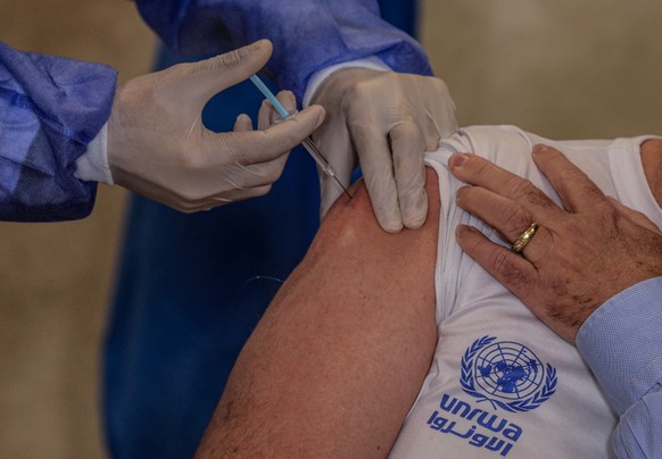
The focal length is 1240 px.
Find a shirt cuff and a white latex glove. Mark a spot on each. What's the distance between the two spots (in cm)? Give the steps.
Shirt cuff: pixel (337, 67), depth ≈ 104.5 cm
White latex glove: pixel (192, 149), depth ≈ 92.7 cm
Gap in the image plane ≈ 13.2 cm
Depth gap = 104.5 − 92.7 = 11.8 cm
Total distance = √(gap in the image plane² + depth gap²) = √(13.2² + 11.8²) = 17.7 cm
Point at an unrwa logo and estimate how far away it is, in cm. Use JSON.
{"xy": [506, 375], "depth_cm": 84.0}
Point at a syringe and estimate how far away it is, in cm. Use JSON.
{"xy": [306, 141], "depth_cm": 95.0}
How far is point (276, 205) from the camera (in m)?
1.06
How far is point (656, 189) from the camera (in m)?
0.91
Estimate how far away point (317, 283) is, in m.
0.88
